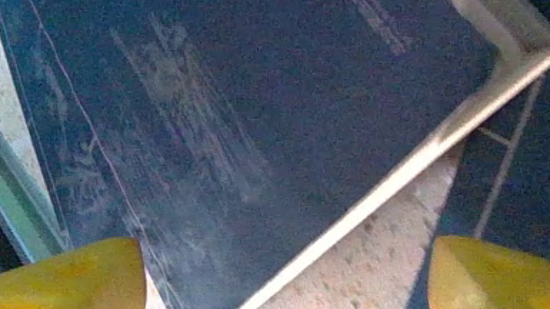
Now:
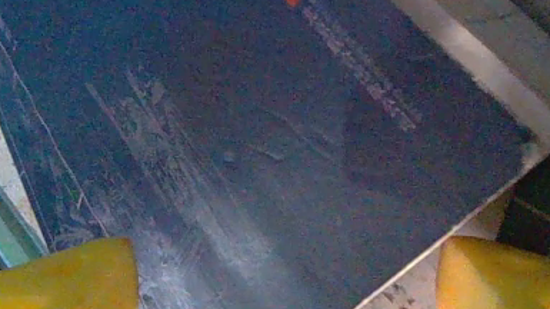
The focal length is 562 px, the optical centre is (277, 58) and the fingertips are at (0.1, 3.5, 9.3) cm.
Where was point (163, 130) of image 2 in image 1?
[181, 71]
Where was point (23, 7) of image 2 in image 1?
out of view
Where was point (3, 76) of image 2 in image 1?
[23, 29]
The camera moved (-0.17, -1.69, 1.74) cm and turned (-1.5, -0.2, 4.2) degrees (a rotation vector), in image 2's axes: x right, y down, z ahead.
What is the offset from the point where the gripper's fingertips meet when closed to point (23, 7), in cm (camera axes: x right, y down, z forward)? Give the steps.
Match in image 1: out of view, so can't triangulate
Depth by eye: about 15.9 cm
Right of the camera = (x - centre x) * depth / focal length = (23 - 277) * 15.9 / 562 = -7.2 cm
Down from the camera = (y - centre y) * depth / focal length = (7 - 58) * 15.9 / 562 = -1.4 cm
From the fingertips = (right, down, depth) - fingertips = (-7.2, -1.4, 15.9) - (0.1, 3.5, 9.3) = (-7.3, -4.9, 6.6) cm
Between the fingers? no
